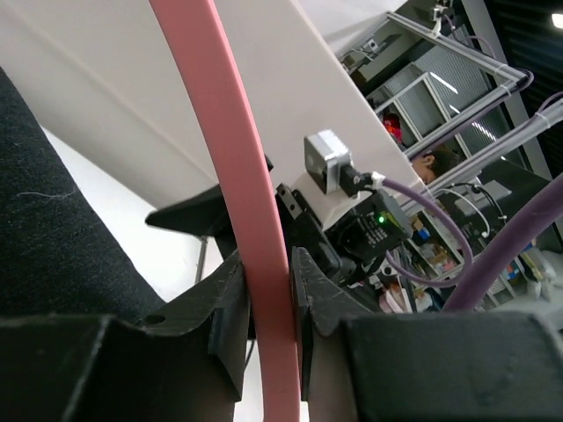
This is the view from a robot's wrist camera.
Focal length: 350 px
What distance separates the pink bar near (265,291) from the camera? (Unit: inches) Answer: Maybe 4.5 inches.
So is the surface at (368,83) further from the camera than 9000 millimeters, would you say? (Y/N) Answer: N
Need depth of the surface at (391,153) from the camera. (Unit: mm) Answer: That's 949 millimeters.
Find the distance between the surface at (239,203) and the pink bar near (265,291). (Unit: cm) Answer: approx 3.2 centimeters
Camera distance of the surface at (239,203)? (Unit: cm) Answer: 10.4 centimeters.
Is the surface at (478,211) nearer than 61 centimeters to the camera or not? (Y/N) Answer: N
